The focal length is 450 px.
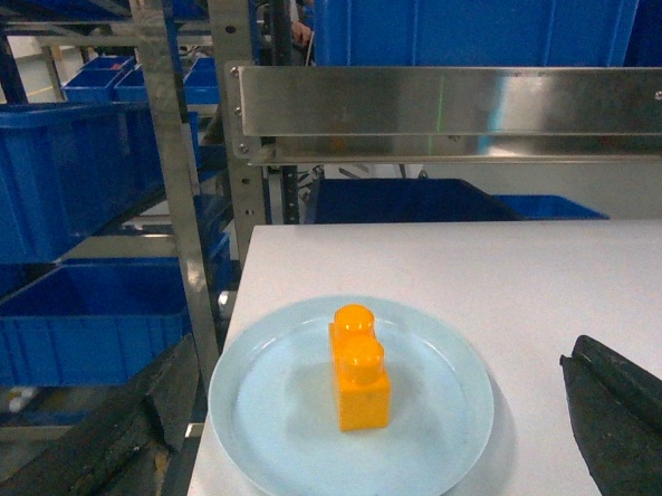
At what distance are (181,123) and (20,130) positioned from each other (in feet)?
0.564

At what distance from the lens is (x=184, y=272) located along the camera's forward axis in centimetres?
68.1

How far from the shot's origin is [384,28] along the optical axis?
1.449 feet

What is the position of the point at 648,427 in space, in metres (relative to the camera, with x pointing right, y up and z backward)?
(0.055, -0.031, -0.076)

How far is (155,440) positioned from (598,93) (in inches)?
20.63

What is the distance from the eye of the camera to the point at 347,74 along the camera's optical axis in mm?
441

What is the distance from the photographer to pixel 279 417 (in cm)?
28.2

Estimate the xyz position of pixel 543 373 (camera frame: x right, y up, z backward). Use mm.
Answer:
(153, -91, -320)

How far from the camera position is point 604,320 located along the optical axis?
380mm

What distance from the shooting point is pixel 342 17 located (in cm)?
43.9

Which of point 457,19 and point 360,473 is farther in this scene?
point 457,19

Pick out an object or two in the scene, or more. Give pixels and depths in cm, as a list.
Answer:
- yellow block (358, 371): 25.2 cm

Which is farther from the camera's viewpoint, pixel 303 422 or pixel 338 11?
pixel 338 11

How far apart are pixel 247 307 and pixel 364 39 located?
283 millimetres

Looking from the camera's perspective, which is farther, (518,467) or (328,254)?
(328,254)

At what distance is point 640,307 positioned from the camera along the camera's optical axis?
39.7 centimetres

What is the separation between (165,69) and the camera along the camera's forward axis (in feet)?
1.777

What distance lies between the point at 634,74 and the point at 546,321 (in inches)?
10.99
